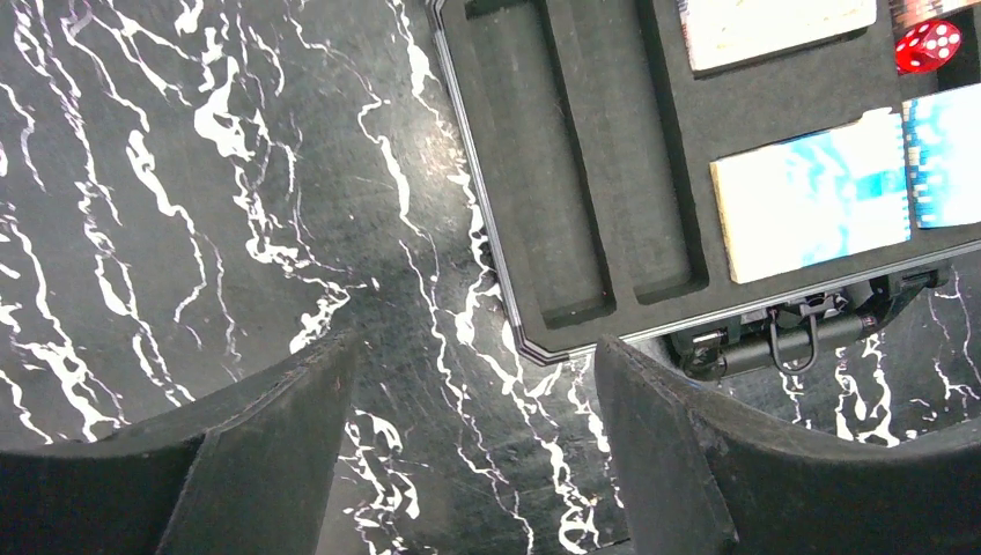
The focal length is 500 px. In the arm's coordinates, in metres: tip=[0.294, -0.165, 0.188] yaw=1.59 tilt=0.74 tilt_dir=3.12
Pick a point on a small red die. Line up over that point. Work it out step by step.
Small red die: at (926, 44)
Going straight down, the gripper lands at: (469, 272)
Offset right in the image ≈ 0.222 m
Offset up in the image ≈ 0.119 m
Image right, in the arm's axes = (cos(yaw), sin(yaw)) = (cos(1.59), sin(1.59)) = (-0.019, 1.000)
Image up, in the arm's axes = (-sin(yaw), cos(yaw)) = (-1.000, -0.019)
Move = offset right × image right + offset up × image up = 0.222 × (-0.019, 1.000) + 0.119 × (-1.000, -0.019) = (-0.123, 0.220) m
Goal = tip + move = (0.294, -0.165) + (-0.123, 0.220) = (0.171, 0.055) m
Length of the move = √((-0.123)² + 0.220²) = 0.252 m
Lined up before the move (within 0.02 m)? 0.252 ≥ 0.02, so no
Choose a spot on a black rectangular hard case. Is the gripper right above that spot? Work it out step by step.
Black rectangular hard case: at (578, 174)
Going straight down, the gripper lands at: (469, 272)
Offset right in the image ≈ 0.061 m
Offset up in the image ≈ 0.059 m
Image right, in the arm's axes = (cos(yaw), sin(yaw)) = (cos(1.59), sin(1.59)) = (-0.019, 1.000)
Image up, in the arm's axes = (-sin(yaw), cos(yaw)) = (-1.000, -0.019)
Move = offset right × image right + offset up × image up = 0.061 × (-0.019, 1.000) + 0.059 × (-1.000, -0.019) = (-0.060, 0.060) m
Goal = tip + move = (0.294, -0.165) + (-0.060, 0.060) = (0.234, -0.105) m
Length of the move = √((-0.060)² + 0.060²) = 0.085 m
Lined up (within 0.02 m)? 0.085 ≥ 0.02, so no
